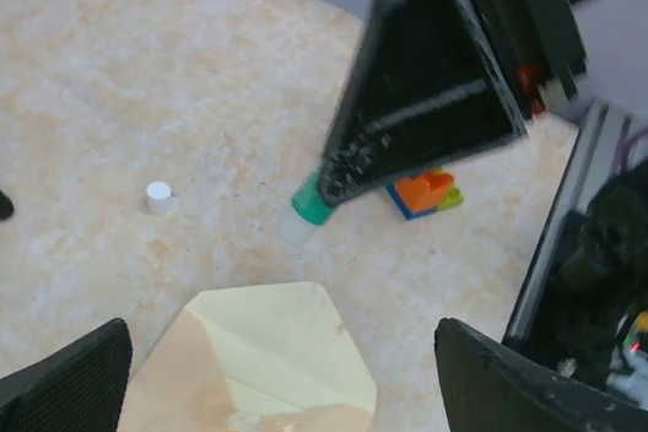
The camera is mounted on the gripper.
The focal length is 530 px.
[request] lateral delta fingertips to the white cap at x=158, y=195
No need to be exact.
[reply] Left: 10 centimeters.
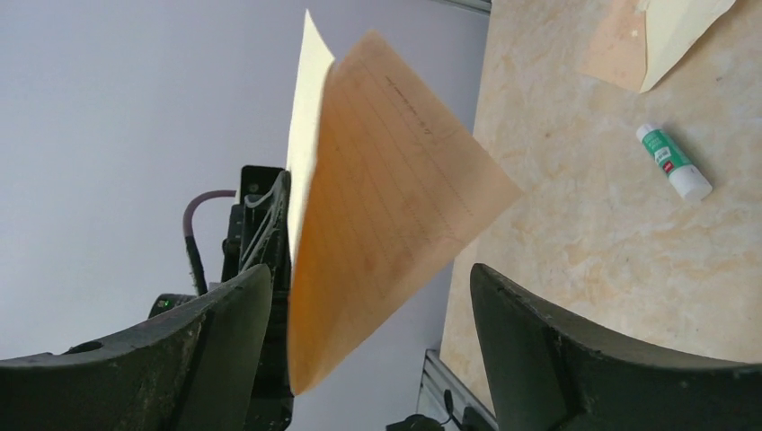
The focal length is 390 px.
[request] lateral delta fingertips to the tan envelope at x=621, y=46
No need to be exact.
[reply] Right: 26 centimeters.
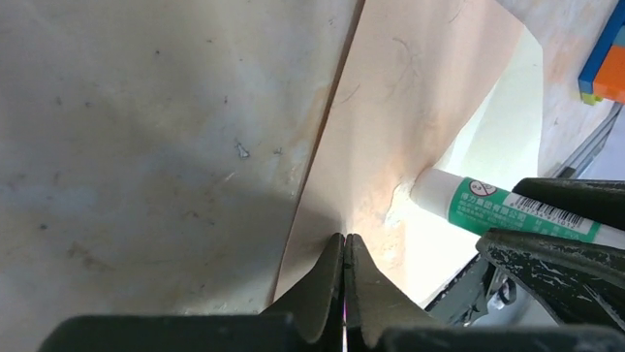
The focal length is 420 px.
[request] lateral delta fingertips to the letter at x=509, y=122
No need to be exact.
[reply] Right: 9 centimeters.
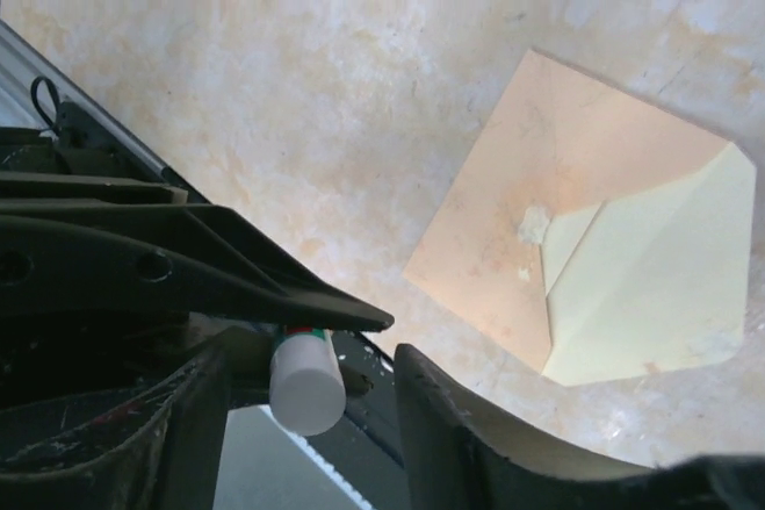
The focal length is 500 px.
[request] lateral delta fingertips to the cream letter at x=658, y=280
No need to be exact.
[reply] Right: 19 centimeters.
